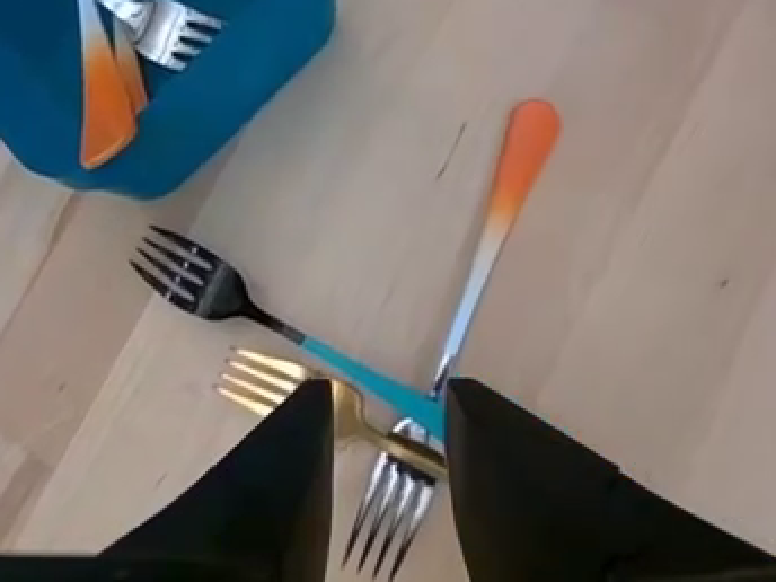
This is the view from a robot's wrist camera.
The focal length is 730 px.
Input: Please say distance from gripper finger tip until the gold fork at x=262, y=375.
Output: It measures 15.9 cm.
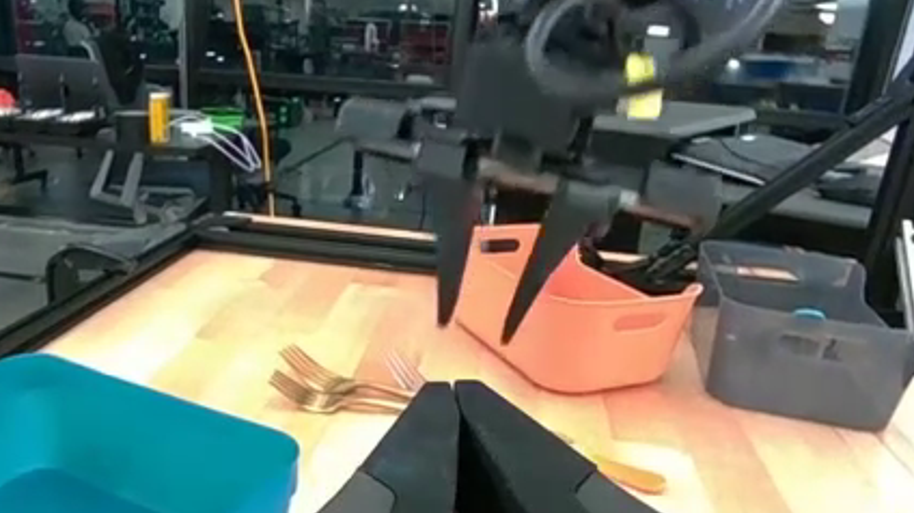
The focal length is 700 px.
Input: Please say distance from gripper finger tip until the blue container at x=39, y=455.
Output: It measures 35.6 cm.
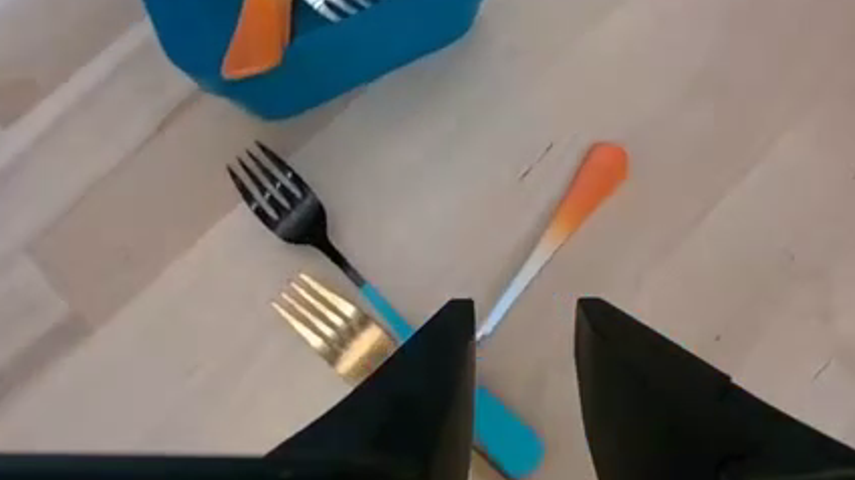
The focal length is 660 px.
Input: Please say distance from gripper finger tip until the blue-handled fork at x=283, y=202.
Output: It measures 17.0 cm.
